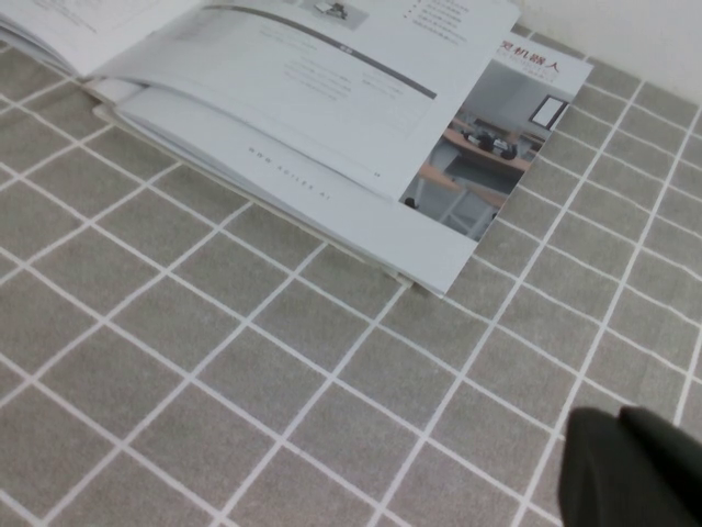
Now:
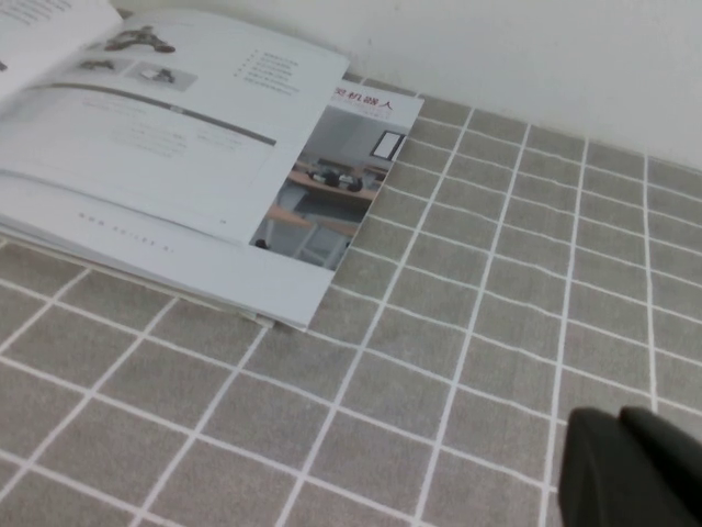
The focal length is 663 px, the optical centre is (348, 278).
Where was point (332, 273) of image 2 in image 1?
[476, 244]
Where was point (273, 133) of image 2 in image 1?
[434, 85]
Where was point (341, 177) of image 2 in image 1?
[496, 141]
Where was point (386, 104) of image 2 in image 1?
[553, 65]
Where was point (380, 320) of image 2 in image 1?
[514, 297]
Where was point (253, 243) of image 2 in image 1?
[403, 200]
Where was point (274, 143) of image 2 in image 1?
[434, 96]
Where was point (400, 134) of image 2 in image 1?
[563, 101]
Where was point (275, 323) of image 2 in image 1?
[414, 284]
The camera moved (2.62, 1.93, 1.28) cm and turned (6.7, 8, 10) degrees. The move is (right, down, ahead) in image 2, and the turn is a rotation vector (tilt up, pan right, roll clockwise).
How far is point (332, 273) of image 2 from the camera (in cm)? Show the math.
Same point in image 1: (476, 244)
Lens distortion: small
Without the rotation = (476, 244) rotated by (-6.7, -8, -10) degrees = (381, 308)
Shift in x = 381 − 332 = 49 px
Pixels from centre = 381 − 348 = 33 px
Depth = (focal length × move right − pixels from centre × move ahead) / shift = (663 × 2.62 − 33 × 1.28) / 49 = (1737.06 − 42.24) / 49 = 1694.82 / 49 = 34.6 cm
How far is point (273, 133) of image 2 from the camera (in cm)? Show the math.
Same point in image 1: (434, 85)
Lens distortion: small
Without the rotation = (434, 85) rotated by (-6.7, -8, -10) degrees = (313, 164)
Shift in x = 313 − 273 = 40 px
Pixels from centre = 313 − 348 = -35 px
Depth = (focal length × move right − pixels from centre × move ahead) / shift = (663 × 2.62 − (-35) × 1.28) / 40 = (1737.06 − (-44.8)) / 40 = 1781.86 / 40 = 44.5 cm
